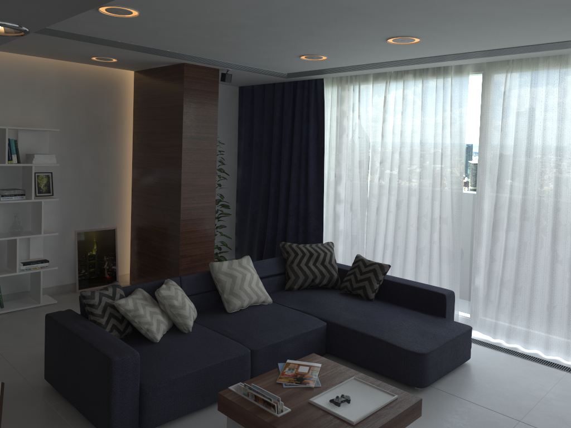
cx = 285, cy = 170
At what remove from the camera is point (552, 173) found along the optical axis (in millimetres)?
4209

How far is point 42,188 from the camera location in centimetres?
524

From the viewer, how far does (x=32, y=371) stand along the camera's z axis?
3.61 metres

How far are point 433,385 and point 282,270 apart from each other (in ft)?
5.90

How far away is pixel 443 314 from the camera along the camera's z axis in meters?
4.23

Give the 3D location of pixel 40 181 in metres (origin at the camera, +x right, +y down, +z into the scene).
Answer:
(-2.60, 0.12, 5.23)

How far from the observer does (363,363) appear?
380cm

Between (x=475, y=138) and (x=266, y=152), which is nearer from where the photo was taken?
(x=475, y=138)

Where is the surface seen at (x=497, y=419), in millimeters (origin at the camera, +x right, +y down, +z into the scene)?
(1363, 1610, 3172)

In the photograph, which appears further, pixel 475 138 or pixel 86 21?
pixel 475 138

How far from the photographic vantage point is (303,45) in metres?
4.05

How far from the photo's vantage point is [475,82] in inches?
189

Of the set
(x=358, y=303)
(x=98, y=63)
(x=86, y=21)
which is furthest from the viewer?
(x=98, y=63)

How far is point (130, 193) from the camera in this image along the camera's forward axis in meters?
6.00

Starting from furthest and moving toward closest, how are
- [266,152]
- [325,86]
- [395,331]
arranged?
1. [266,152]
2. [325,86]
3. [395,331]

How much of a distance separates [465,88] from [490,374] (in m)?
2.56

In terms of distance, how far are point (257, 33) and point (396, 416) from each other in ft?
8.80

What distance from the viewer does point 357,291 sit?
4.60 m

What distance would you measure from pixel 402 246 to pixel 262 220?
82.6 inches

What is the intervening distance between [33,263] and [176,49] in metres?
2.64

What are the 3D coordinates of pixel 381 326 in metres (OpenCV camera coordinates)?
(0.76, 1.24, 3.90)

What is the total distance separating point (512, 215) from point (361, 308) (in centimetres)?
159
